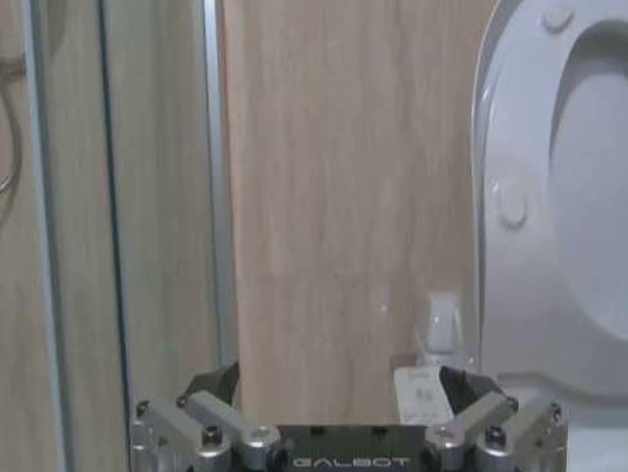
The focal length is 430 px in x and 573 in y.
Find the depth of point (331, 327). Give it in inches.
Approximately 32.7 in.
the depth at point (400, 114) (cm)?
That's 82.8 cm.
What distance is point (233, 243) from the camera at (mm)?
851 mm from the camera.
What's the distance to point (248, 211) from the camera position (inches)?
Depth: 33.5 in.
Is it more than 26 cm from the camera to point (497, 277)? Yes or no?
Yes.
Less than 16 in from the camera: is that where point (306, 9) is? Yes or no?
No.
